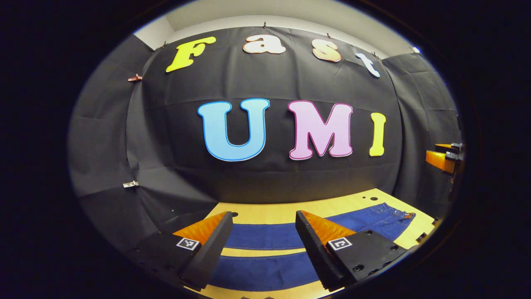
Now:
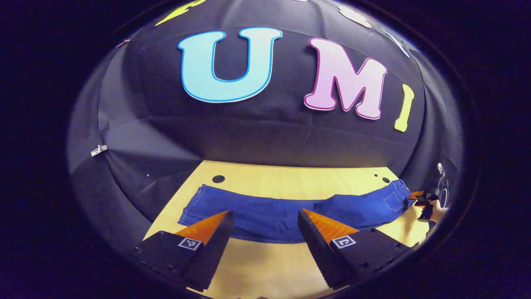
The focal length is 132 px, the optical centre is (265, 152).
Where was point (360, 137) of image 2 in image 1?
[339, 171]
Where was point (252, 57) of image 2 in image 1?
[251, 127]
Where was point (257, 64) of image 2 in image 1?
[255, 131]
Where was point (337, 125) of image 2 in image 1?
[317, 167]
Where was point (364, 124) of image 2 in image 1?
[340, 161]
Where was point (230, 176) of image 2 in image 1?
[242, 212]
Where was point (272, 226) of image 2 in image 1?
[276, 241]
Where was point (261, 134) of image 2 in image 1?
[262, 180]
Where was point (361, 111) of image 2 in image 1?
[334, 153]
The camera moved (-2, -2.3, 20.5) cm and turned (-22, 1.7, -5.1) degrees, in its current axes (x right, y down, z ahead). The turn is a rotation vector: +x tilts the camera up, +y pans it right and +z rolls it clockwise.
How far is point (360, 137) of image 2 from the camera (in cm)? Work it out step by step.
In image 1: (339, 171)
Lens distortion: too large to triangulate
Estimated depth ≈ 45.8 cm
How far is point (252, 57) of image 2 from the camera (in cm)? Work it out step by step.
In image 1: (251, 127)
Lens distortion: too large to triangulate
Estimated depth ≈ 28.4 cm
